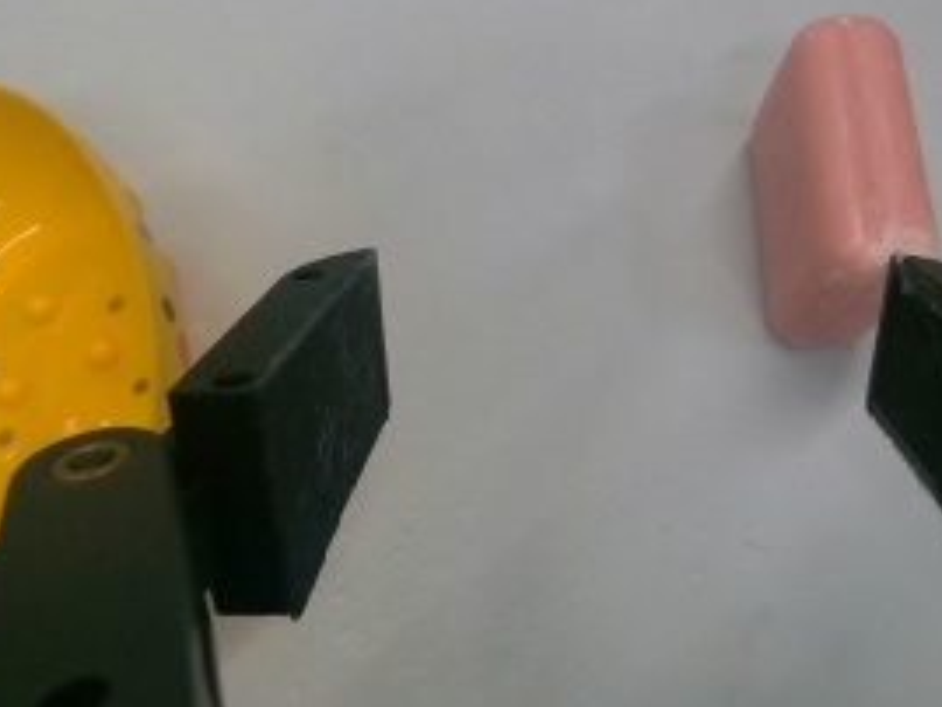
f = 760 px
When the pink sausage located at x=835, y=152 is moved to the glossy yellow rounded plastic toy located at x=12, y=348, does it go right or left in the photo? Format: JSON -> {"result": "left"}
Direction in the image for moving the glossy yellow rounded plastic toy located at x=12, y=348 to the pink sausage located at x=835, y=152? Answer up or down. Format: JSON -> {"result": "up"}
